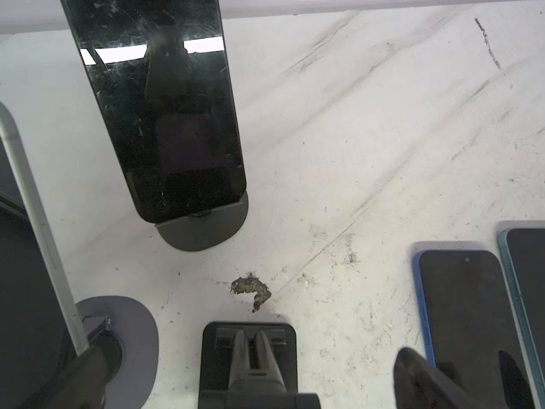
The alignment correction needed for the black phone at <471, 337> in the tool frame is 7 inches to the right and 4 inches down.
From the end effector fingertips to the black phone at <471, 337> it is 9 inches.
